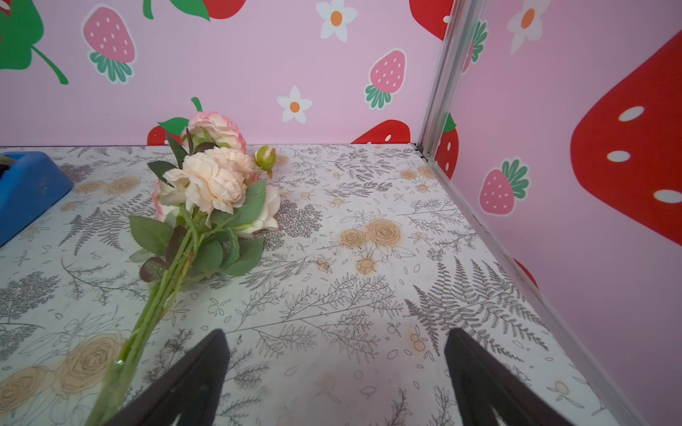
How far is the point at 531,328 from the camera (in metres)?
0.216

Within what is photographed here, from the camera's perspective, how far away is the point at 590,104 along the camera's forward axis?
0.230m

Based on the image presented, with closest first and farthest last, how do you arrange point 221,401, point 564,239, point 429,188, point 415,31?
point 221,401, point 564,239, point 429,188, point 415,31

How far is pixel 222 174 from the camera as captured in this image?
0.774ft

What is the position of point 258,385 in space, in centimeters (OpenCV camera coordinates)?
(-5.8, 12.0, 17.4)

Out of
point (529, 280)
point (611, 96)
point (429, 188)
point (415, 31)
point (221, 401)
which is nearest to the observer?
point (221, 401)

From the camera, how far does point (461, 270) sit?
0.258 m

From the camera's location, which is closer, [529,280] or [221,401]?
[221,401]

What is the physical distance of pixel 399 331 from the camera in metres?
0.208

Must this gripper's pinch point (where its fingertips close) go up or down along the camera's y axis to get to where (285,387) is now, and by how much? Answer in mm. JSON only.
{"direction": "down", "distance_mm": 71}

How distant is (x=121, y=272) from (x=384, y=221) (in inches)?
11.42

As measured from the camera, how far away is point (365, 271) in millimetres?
253

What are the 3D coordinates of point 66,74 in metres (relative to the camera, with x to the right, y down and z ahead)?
(-0.436, -0.202, 0.382)

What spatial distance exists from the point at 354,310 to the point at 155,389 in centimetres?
17.2

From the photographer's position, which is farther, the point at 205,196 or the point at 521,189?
the point at 521,189

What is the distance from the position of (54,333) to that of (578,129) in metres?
0.505

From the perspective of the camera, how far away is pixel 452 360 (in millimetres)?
93

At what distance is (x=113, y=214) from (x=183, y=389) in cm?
32.6

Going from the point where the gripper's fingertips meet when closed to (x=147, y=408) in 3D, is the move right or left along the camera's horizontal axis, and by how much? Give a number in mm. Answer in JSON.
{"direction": "left", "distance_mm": 48}

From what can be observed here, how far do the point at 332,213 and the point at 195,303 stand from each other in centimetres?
17.4

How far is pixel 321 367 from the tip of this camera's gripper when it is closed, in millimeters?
110

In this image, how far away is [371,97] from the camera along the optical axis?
45.8cm

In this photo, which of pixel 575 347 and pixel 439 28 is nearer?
pixel 575 347

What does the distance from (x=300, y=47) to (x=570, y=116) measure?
1.233 ft

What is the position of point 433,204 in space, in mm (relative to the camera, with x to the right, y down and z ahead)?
(138, -6, 341)

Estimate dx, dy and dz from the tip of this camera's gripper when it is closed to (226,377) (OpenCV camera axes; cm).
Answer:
(-8.4, 6.6, 8.2)

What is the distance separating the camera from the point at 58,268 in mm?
237
